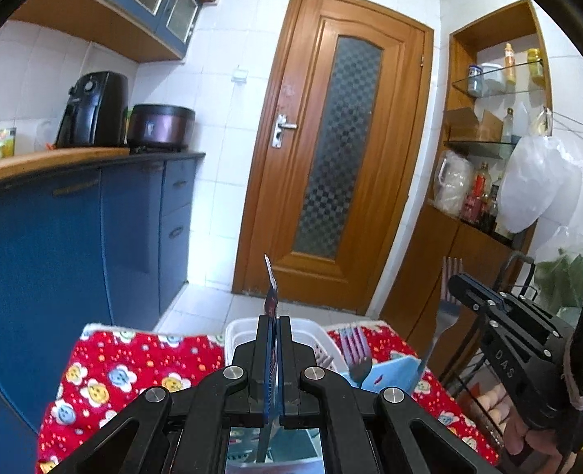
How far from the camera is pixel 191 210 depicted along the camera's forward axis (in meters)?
1.288

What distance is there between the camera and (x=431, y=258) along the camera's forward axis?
40.51 inches

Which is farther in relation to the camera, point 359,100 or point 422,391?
point 359,100

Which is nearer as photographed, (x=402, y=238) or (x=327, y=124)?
(x=327, y=124)

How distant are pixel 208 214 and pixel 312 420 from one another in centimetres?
135.8

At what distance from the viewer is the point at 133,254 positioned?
73.9cm

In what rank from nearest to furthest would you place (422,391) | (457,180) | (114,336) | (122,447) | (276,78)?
(122,447) → (114,336) → (422,391) → (457,180) → (276,78)

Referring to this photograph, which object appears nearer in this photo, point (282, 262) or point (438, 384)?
point (438, 384)

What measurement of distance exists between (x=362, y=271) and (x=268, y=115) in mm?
1013

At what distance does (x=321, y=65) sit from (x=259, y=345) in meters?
1.392

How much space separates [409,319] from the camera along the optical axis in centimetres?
108.7

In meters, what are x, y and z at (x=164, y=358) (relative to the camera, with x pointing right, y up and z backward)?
(-0.174, -0.165, -0.285)

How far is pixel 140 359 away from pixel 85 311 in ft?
1.309

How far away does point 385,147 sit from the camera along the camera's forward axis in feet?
4.056

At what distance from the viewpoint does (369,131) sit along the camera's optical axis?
3.971ft

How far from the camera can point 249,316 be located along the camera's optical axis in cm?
130.9

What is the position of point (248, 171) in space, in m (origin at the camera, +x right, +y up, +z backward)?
(-0.222, 0.341, -1.270)

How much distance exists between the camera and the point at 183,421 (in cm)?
5.5

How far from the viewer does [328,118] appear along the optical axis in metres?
1.193

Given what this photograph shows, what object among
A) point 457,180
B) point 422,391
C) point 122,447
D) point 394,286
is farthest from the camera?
point 394,286

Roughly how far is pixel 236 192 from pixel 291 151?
1.185ft

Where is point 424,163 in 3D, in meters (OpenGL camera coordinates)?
(0.750, 0.423, -1.243)

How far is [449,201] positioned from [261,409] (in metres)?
1.244
